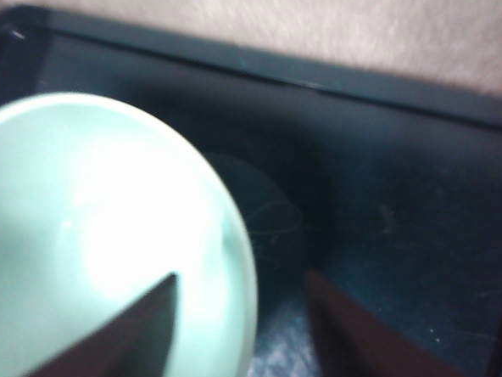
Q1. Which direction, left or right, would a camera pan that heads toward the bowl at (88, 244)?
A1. left

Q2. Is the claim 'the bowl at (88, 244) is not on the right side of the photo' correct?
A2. yes

